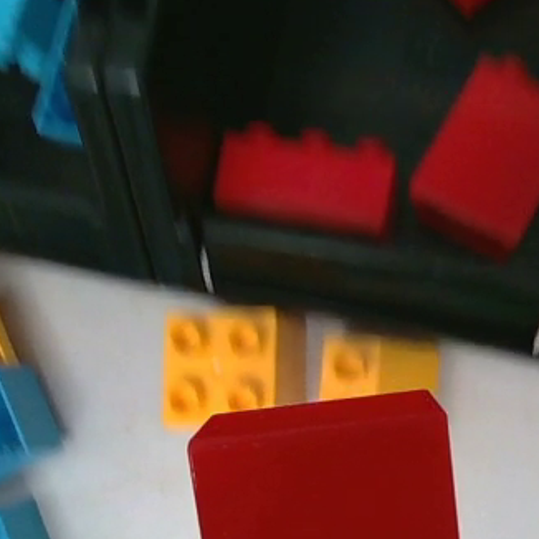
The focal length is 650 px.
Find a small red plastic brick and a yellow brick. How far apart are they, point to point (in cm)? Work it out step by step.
Small red plastic brick: at (314, 184), depth ≈ 17.6 cm
Yellow brick: at (233, 359), depth ≈ 17.3 cm
Gap across the image ≈ 5.2 cm
Depth gap = 17.6 - 17.3 = 0.3 cm
Distance = √(gap across the image² + depth gap²) = √(5.2² + 0.3²) = 5.2 cm
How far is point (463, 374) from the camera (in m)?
0.20
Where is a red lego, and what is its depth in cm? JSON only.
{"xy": [326, 500], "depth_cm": 7.6}
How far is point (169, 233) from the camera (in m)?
0.17
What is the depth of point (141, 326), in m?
0.22
